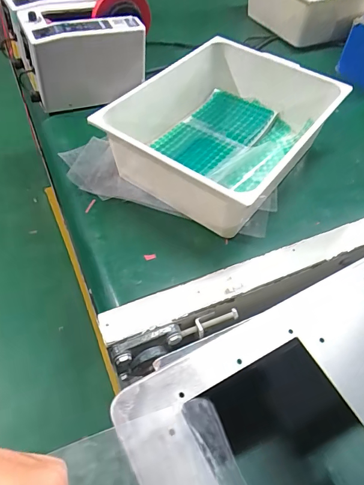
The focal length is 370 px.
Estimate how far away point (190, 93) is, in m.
0.582
